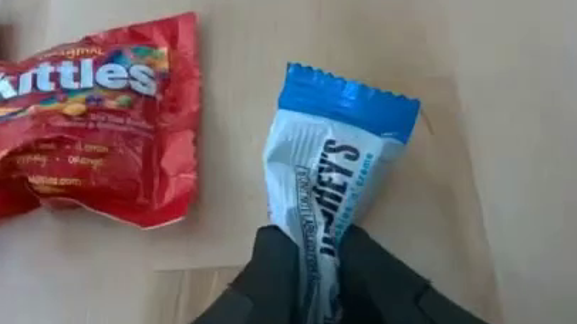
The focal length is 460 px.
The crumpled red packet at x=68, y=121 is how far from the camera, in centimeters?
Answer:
Approx. 11.4 centimeters.
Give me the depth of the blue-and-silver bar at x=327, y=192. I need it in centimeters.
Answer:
Approx. 9.7 centimeters.
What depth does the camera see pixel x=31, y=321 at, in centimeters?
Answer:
Approx. 11.3 centimeters.
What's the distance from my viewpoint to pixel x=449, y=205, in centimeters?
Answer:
Approx. 10.6 centimeters.
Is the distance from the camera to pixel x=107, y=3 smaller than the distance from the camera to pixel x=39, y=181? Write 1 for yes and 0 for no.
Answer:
0
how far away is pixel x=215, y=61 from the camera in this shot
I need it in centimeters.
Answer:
Approx. 13.0 centimeters.
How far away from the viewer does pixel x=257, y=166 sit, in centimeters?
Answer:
Approx. 11.7 centimeters.
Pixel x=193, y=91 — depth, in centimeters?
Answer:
Approx. 12.2 centimeters.
